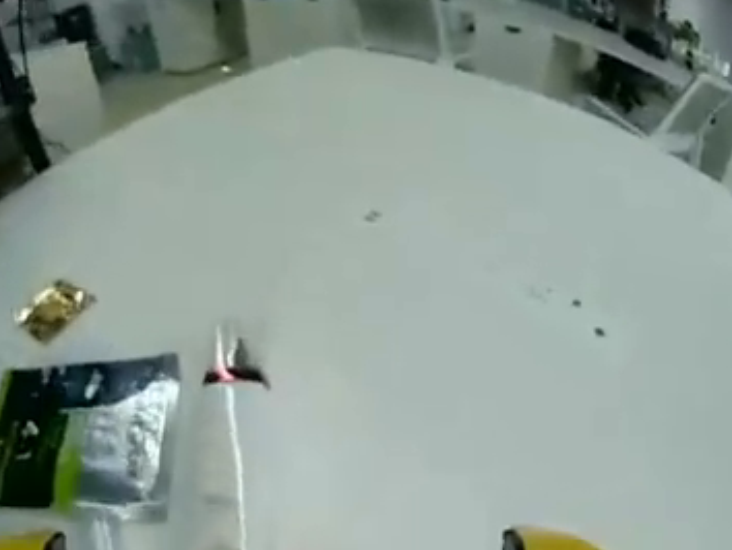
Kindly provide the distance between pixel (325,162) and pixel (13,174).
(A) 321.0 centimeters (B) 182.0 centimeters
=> B
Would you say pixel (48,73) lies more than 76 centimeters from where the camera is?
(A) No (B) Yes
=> B
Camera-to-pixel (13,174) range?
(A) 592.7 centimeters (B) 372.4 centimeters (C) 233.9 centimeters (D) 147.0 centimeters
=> D
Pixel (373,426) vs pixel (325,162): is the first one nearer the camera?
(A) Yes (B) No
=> A
